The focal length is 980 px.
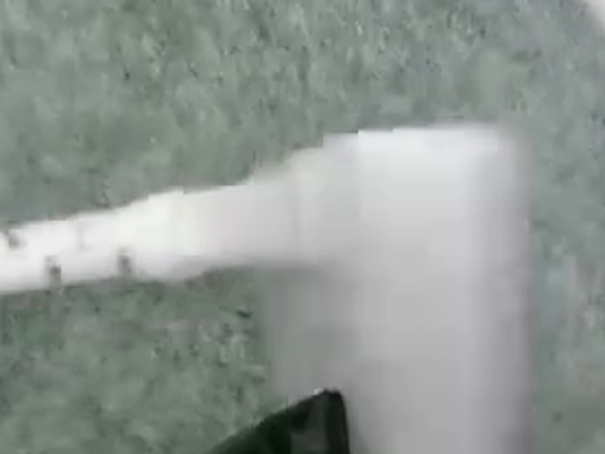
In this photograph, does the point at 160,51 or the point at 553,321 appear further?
the point at 553,321

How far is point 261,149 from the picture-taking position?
0.166 metres

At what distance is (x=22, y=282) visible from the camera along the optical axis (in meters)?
0.139

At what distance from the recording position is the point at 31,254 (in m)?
0.138

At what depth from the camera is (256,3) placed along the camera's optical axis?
172 millimetres

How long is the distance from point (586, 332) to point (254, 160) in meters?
0.077

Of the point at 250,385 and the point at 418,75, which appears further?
the point at 418,75

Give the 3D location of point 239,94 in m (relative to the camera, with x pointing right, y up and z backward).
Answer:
(-0.010, 0.022, -0.167)

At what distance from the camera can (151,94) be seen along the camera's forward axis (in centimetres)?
16.0

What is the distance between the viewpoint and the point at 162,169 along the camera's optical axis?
15.8 cm

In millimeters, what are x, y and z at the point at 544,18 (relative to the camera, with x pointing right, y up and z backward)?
(51, 44, -205)

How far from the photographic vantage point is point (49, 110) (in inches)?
5.96

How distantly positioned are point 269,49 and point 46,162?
43 mm

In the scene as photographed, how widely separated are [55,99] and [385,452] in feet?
0.250

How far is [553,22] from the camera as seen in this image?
0.676 feet

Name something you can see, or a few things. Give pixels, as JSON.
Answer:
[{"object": "white two-prong plug", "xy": [396, 324]}]

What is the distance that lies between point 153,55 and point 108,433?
59 millimetres
